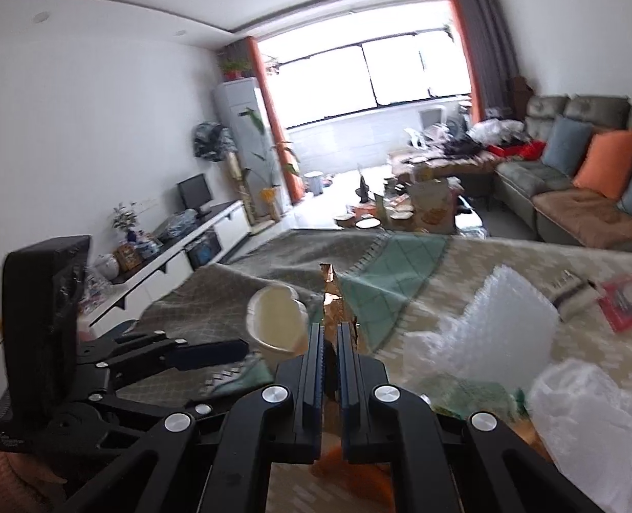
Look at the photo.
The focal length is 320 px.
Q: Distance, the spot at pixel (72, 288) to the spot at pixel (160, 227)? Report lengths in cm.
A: The distance from the spot at pixel (72, 288) to the spot at pixel (160, 227) is 241.9cm.
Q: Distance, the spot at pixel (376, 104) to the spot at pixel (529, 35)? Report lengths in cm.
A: The distance from the spot at pixel (376, 104) to the spot at pixel (529, 35) is 257.3cm.
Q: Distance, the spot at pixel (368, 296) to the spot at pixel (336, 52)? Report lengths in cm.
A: The distance from the spot at pixel (368, 296) to the spot at pixel (336, 52) is 479.2cm.
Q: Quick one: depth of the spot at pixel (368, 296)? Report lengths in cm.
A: The spot at pixel (368, 296) appears at a camera distance of 29.1cm.
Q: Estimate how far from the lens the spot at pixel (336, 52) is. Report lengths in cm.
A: The spot at pixel (336, 52) lies at roughly 397.0cm from the camera.
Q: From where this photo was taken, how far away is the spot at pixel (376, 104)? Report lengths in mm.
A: In this image, the depth of the spot at pixel (376, 104) is roughly 4198mm.
